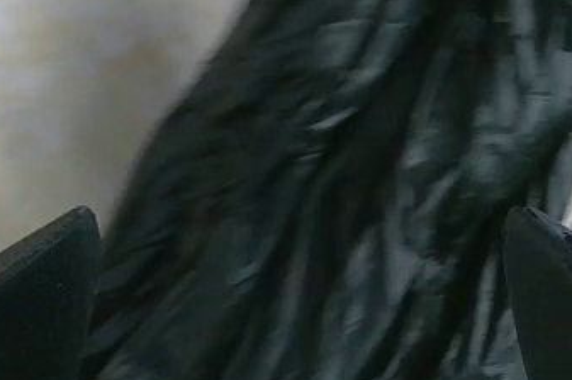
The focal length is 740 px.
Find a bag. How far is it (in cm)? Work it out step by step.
Position in the image: (297, 357)
Opposite edges: (189, 90), (564, 206)
Apparent size = √((564 - 189)² + (206 - 90)²) = 393 px
Real size ≈ 12.0 cm
Depth = focal length × real size / apparent size = 740 × 12.0 / 393 = 22.6 cm
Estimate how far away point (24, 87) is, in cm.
33.8
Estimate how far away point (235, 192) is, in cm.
21.3
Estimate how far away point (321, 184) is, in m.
0.211
